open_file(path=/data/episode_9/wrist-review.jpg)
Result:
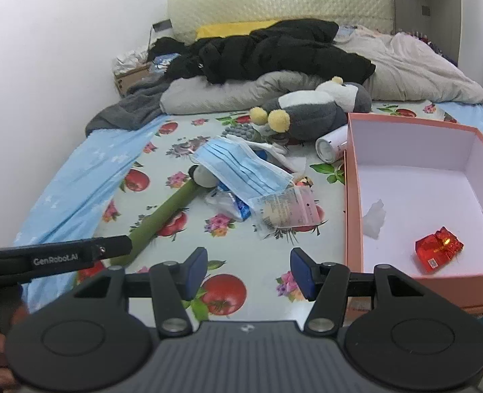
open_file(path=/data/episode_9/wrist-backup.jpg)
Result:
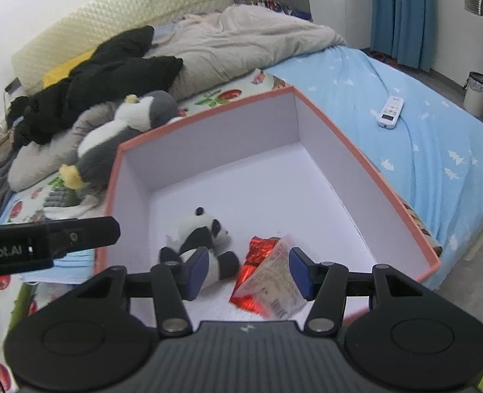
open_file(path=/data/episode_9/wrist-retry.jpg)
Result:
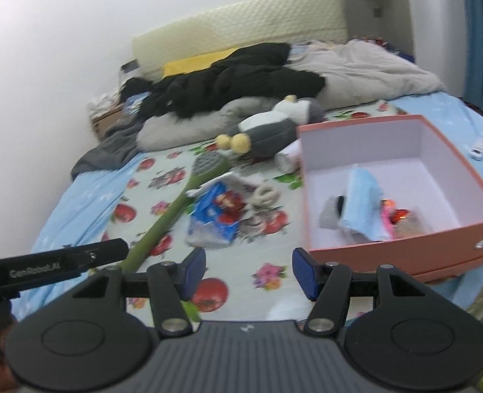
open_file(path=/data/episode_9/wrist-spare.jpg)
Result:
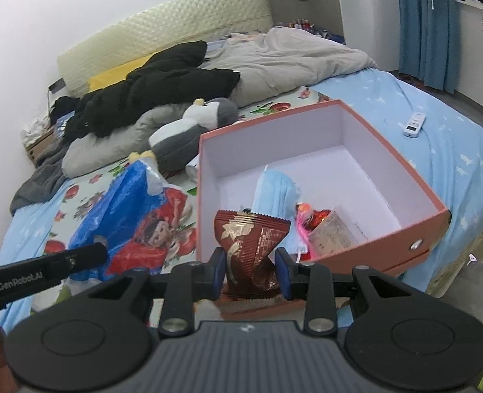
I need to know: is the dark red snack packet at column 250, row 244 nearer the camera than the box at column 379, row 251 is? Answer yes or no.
Yes
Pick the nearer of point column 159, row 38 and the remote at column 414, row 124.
remote at column 414, row 124
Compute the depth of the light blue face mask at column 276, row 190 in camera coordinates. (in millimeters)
414
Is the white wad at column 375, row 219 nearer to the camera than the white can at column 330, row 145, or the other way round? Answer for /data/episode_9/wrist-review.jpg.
white wad
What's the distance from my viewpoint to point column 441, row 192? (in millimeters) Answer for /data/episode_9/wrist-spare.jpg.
367
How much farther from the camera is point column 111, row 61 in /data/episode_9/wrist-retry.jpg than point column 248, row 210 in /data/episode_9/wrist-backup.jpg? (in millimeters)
1415
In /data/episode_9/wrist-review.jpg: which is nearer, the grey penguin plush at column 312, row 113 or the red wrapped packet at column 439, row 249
red wrapped packet
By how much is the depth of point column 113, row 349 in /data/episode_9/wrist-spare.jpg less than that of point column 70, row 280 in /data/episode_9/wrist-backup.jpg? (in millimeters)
285
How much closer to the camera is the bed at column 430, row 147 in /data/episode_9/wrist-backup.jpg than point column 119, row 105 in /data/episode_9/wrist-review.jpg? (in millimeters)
598
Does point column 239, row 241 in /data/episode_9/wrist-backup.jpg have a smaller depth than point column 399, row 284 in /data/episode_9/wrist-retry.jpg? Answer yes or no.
No
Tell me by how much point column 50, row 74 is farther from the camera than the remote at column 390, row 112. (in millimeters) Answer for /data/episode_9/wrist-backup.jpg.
831
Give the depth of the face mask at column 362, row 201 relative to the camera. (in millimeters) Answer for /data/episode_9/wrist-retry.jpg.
386
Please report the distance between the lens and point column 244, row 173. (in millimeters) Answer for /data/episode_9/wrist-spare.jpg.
561
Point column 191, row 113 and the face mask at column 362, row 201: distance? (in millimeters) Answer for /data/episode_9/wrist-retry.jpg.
745
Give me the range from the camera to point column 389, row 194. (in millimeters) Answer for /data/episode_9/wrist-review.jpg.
417
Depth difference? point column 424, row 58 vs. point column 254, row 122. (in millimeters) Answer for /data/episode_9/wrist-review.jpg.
194
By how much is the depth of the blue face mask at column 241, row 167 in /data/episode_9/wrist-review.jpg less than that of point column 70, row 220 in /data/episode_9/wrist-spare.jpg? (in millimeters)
151
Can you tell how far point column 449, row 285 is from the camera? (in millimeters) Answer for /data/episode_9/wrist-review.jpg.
180
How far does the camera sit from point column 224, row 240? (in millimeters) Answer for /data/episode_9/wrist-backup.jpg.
346
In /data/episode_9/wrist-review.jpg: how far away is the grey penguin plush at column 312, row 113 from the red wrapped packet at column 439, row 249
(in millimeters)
364
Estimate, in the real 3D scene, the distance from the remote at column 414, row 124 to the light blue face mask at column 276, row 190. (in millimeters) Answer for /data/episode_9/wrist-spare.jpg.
451
